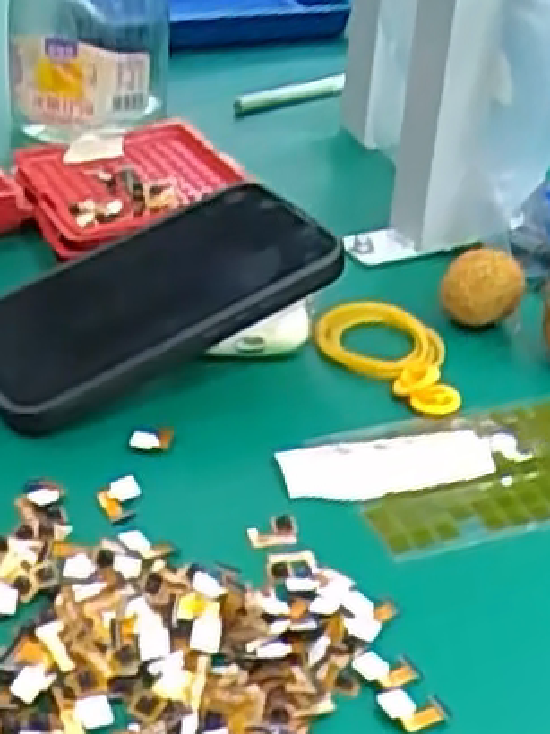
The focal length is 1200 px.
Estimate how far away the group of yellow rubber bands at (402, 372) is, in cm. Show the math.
Edges: (317, 318), (462, 404)
True size ≈ 7.2 cm
Size in the image = sqrt((462 - 317)^2 + (404 - 318)^2) = 169 px
Distance = focal length * true size / size in the image = 1200 * 7.2 / 169 = 51.1 cm
